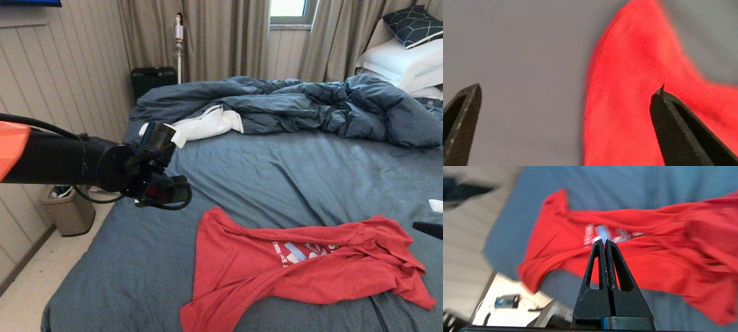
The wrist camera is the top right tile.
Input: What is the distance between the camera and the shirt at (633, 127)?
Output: 11.5 in.
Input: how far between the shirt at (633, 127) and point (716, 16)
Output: 6.7 in.
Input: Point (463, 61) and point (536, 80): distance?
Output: 2.8 in.
